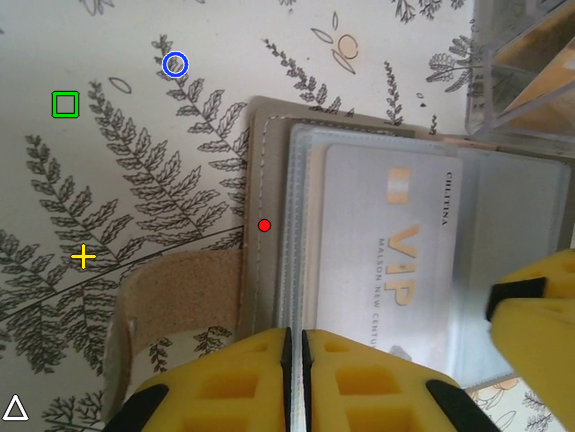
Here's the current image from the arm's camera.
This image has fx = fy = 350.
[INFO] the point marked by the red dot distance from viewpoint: 10.3 centimeters
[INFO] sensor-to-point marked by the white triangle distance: 8.0 centimeters
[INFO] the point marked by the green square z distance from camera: 7.8 centimeters
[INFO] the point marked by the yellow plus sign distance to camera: 8.3 centimeters
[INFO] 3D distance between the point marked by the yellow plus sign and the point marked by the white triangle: 3.7 centimeters
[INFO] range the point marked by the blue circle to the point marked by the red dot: 4.9 centimeters
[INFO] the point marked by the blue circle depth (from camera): 8.8 centimeters
